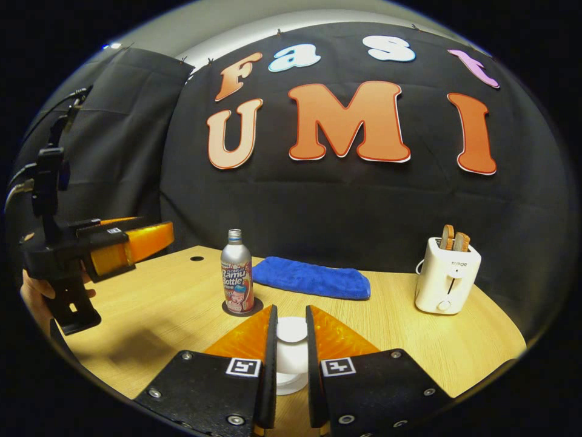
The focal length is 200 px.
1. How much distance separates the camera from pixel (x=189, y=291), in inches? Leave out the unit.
17.3
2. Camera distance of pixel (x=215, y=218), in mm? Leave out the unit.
797
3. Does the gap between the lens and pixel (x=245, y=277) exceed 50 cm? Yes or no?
no
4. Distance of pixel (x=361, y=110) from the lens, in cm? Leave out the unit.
46.7
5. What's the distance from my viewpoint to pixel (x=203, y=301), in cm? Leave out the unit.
39.4
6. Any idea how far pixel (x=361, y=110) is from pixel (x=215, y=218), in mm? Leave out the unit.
727
